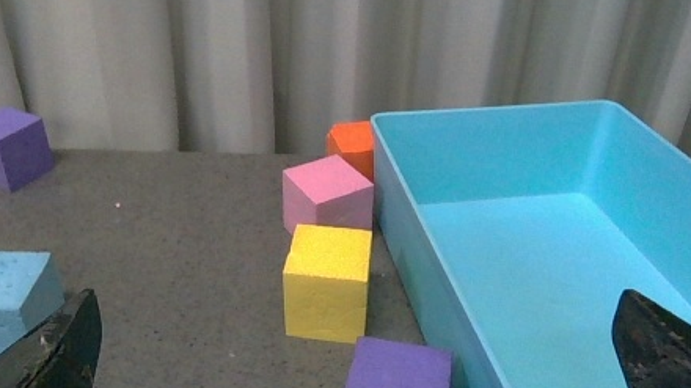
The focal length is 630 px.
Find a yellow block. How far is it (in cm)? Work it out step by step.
Position in the image: (325, 277)
Opposite edges: (321, 338), (329, 226)
Span in the image = sqrt((329 - 321)^2 + (338 - 226)^2) = 112 px
True span: about 8.2 cm
Depth = focal length * true span / span in the image = 630 * 8.2 / 112 = 46.1 cm
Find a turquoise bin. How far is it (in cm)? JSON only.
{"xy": [523, 214], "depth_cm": 60.6}
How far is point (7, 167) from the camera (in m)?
0.632
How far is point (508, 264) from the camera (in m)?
0.538
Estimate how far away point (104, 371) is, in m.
0.440
